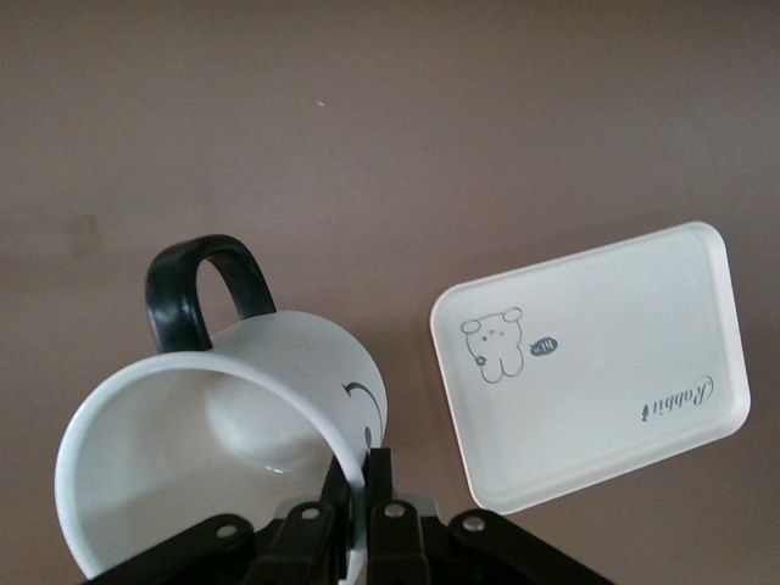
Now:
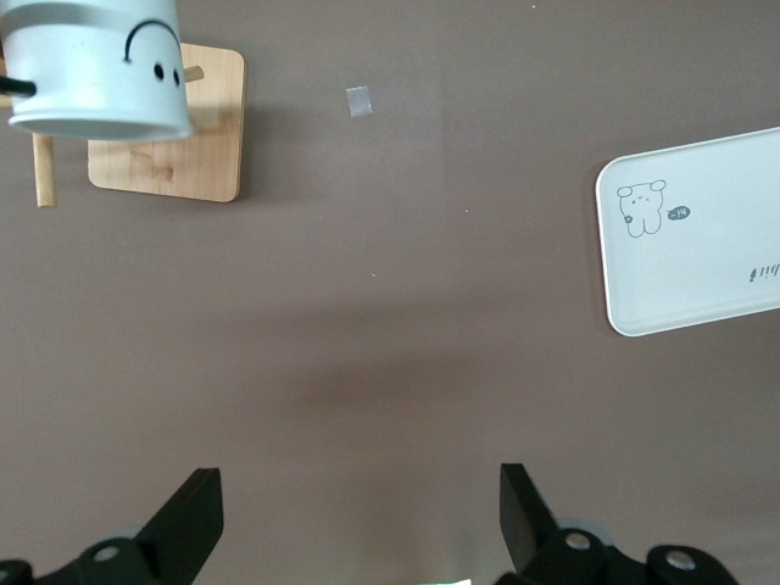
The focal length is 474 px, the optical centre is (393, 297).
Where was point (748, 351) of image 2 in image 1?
[656, 509]
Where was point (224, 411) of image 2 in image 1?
out of view
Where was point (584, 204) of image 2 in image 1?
[420, 346]
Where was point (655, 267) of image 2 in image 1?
[524, 418]
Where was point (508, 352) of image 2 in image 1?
hidden
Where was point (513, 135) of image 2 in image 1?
[313, 266]
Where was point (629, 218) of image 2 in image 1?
[481, 360]
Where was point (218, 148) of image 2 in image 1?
out of view
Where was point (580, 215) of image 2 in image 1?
[417, 361]
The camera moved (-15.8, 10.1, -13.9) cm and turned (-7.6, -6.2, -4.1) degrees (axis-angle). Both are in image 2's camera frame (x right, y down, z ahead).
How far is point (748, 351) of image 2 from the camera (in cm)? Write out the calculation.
Same point in image 1: (656, 509)
Lens distortion: small
With the camera's turn undone = (656, 509) rotated by (7.6, 6.2, 4.1) degrees = (697, 468)
Disparity in y = 468 - 351 = 117 px
Pixels from centre = 468 - 297 = 171 px
Depth = (focal length × move down - pixels from centre × move ahead) / disparity = (474 × 10.1 - 171 × (-13.9)) / 117 = (4787.4 - (-2376.9)) / 117 = 7164.3 / 117 = 61.2 cm
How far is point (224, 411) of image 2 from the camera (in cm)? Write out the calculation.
Same point in image 1: out of view, so can't triangulate
Depth by eye ≈ 58.2 cm
